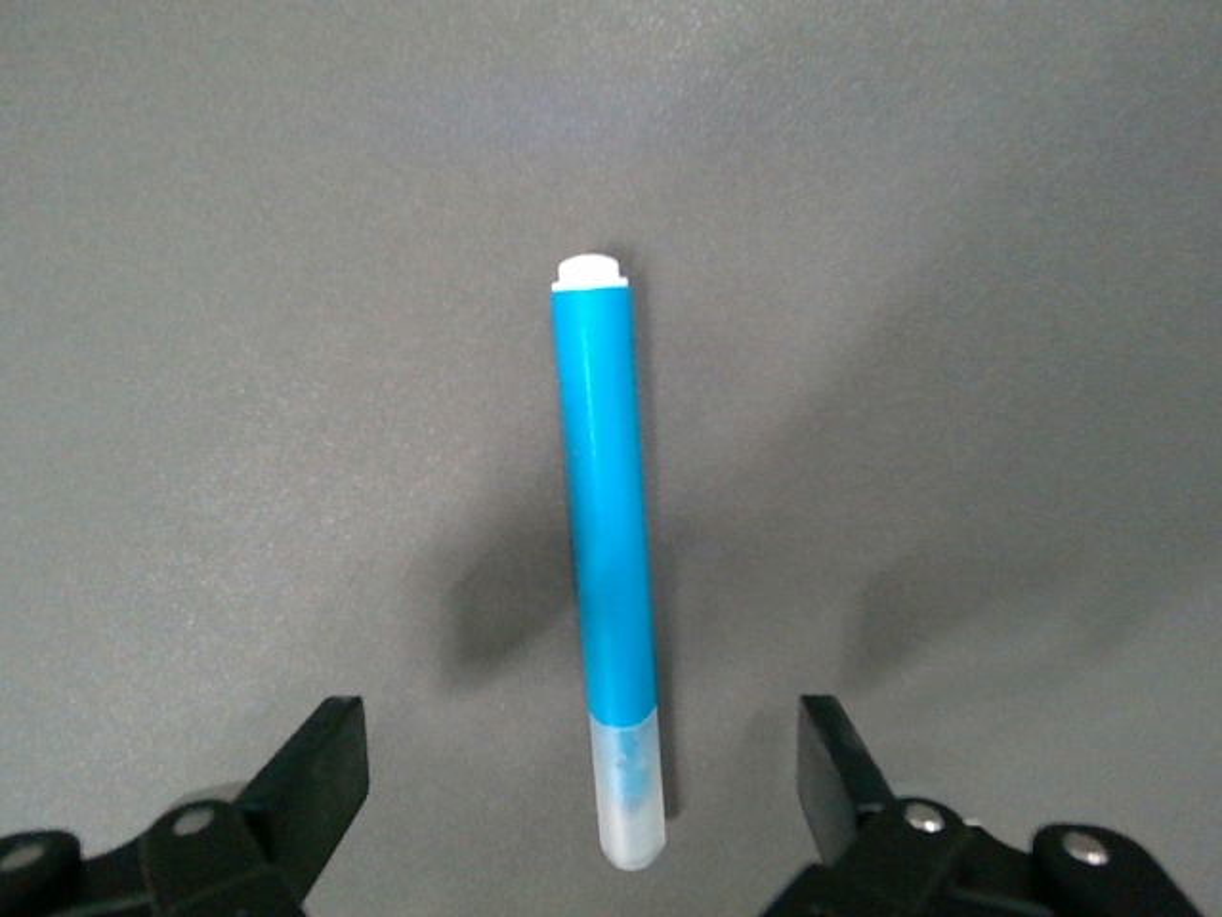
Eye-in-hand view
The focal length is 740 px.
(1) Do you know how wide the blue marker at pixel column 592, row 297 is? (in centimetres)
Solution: 1.5 cm.
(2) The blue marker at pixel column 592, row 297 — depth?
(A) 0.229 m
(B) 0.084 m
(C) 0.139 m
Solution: C
